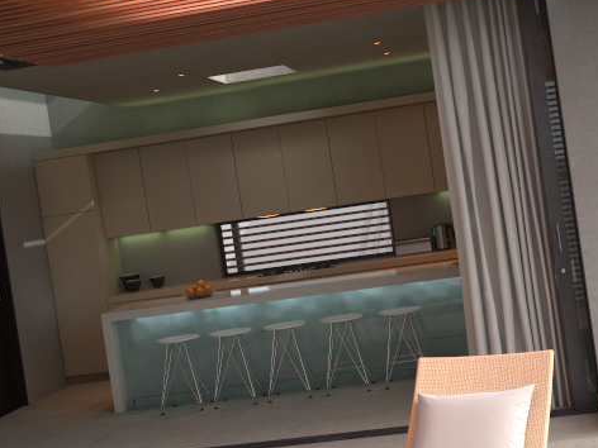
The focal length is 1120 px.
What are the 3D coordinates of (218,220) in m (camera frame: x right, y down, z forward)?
(-0.87, -0.04, 12.20)

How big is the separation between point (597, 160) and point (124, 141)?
623 cm

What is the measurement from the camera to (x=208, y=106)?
1255 cm

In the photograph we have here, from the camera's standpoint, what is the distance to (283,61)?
10.3 meters

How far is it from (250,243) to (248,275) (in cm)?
41

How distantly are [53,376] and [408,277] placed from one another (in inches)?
177

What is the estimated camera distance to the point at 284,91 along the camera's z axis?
488 inches

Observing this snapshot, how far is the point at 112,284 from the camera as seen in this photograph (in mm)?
12437

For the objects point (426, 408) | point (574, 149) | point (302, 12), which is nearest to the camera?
point (426, 408)

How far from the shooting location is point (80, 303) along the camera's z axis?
12272 millimetres

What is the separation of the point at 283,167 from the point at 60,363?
10.6ft

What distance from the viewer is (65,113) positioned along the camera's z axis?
12.8 meters

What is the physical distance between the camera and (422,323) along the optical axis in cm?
975

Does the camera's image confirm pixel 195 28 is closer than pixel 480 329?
Yes

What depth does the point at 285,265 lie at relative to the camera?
12639mm

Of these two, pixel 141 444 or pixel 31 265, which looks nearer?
pixel 141 444

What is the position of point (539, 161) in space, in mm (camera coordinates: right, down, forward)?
(1661, -434, 7709)

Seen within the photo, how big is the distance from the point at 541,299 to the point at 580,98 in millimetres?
1463

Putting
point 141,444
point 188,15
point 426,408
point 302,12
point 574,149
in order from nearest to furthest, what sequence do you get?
point 426,408
point 188,15
point 302,12
point 574,149
point 141,444

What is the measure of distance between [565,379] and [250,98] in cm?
592

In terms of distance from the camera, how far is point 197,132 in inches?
470

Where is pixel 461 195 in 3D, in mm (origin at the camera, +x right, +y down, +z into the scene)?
(1122, -197, 7689)
